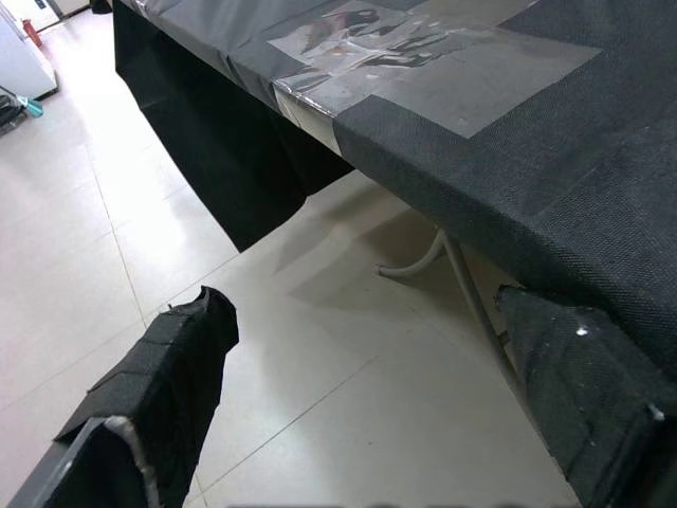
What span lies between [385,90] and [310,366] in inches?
31.53

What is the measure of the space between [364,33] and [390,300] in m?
0.78

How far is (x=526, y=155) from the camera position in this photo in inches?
4.37

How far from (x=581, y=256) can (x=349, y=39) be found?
172 millimetres

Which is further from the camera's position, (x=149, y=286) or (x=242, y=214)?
(x=149, y=286)

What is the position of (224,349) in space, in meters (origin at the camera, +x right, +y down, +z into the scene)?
(-0.027, 0.022, 0.098)

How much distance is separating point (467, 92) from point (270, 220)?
0.86 metres

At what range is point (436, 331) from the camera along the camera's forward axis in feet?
2.88

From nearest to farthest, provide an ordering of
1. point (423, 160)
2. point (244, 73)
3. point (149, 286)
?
point (423, 160) < point (244, 73) < point (149, 286)

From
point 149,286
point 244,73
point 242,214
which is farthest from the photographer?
point 149,286

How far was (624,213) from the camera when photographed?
0.291 ft

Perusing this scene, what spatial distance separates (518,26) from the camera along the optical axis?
0.544 feet

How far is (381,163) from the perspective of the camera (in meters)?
0.14

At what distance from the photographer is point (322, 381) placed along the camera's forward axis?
2.857 ft

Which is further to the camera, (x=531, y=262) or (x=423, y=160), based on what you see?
(x=423, y=160)

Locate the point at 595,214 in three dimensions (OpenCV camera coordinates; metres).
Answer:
(0.054, -0.008, 0.091)

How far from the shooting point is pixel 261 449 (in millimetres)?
816

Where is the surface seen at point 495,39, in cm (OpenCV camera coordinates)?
(5.9, -8.3, 16.4)

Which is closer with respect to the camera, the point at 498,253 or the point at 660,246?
the point at 660,246

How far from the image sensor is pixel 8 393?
1075 mm

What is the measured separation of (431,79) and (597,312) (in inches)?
4.29

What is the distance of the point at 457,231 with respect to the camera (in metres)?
0.12

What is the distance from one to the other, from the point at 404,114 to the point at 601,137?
0.199 feet
